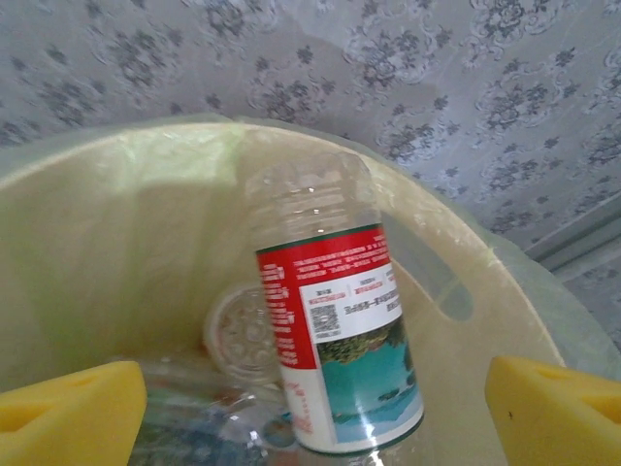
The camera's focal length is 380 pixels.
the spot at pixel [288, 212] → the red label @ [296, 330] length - 51 mm.
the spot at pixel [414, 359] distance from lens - 248 mm.
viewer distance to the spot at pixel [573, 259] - 445 mm.
